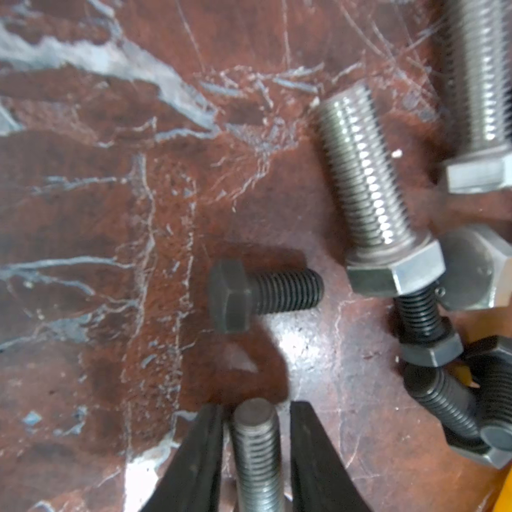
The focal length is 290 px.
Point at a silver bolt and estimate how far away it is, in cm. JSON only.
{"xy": [255, 452], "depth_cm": 9.0}
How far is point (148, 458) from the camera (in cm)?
9.6
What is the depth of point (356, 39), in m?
0.078
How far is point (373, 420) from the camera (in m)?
0.115
